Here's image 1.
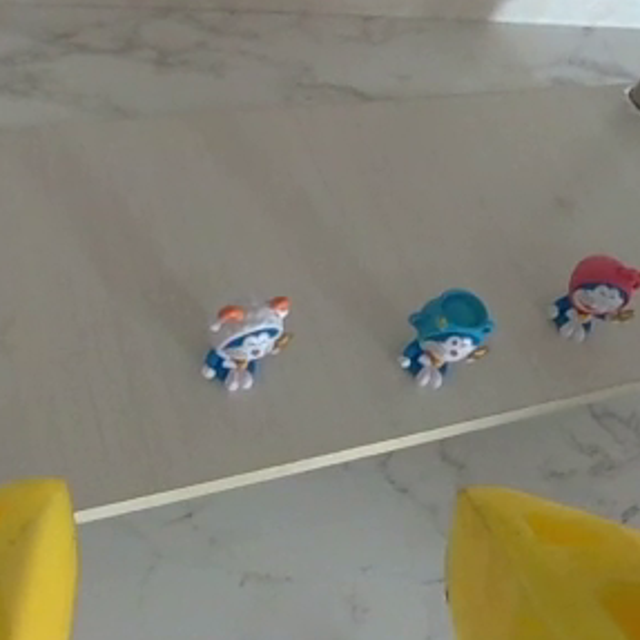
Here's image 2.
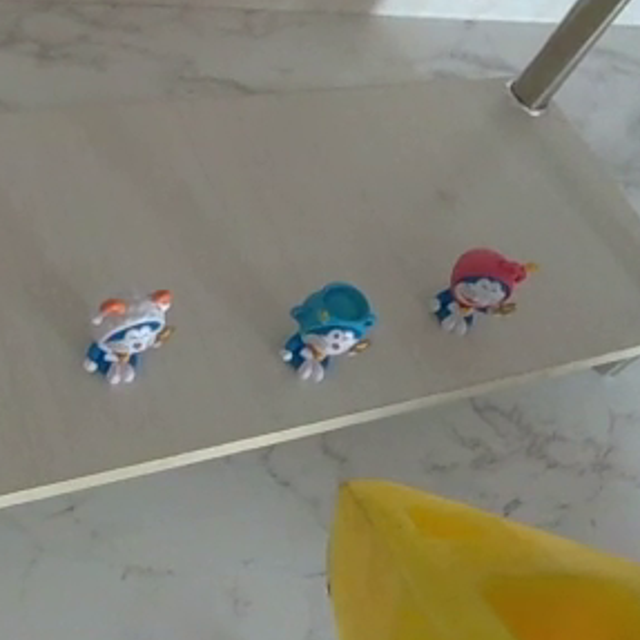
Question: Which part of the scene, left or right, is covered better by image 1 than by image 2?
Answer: Left.

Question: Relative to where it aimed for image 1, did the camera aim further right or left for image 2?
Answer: Right.

